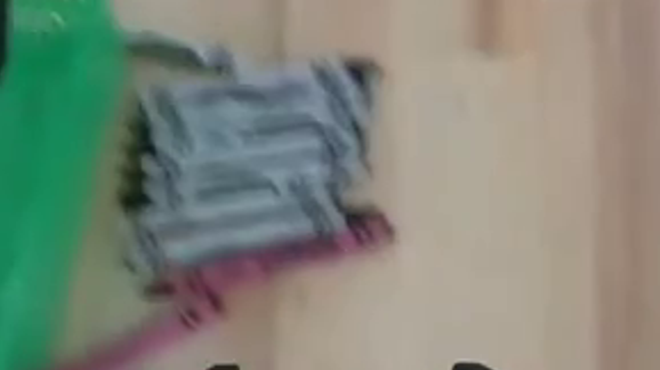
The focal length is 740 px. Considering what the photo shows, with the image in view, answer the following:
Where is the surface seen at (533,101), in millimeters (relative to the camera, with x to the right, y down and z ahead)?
(72, -29, 276)

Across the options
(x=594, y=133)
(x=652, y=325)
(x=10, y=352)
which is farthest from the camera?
(x=594, y=133)

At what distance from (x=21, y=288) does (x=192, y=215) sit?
0.071 m

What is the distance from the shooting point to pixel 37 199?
0.216m

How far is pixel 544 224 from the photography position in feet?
0.862

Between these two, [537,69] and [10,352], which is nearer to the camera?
[10,352]

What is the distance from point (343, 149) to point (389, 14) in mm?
57

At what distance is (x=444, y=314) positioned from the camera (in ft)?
0.837

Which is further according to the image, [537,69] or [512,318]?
[537,69]

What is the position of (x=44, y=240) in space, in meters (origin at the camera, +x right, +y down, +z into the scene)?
(-0.089, 0.017, 0.224)

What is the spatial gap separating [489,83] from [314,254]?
9.0cm

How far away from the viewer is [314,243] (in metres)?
0.259

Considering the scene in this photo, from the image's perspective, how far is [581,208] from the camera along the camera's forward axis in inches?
10.39

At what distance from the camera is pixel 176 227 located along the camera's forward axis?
10.36 inches

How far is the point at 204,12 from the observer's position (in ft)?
0.960

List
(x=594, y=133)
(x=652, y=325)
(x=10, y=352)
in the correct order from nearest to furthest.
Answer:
1. (x=10, y=352)
2. (x=652, y=325)
3. (x=594, y=133)

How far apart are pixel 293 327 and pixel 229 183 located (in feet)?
0.184

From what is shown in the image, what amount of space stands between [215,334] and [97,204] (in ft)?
0.218

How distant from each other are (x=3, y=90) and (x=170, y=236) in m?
0.092

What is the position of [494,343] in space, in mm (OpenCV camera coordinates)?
(55, 54, 252)

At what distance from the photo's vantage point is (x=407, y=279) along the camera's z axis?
10.20 inches

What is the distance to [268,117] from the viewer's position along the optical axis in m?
0.273

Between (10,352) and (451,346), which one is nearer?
(10,352)
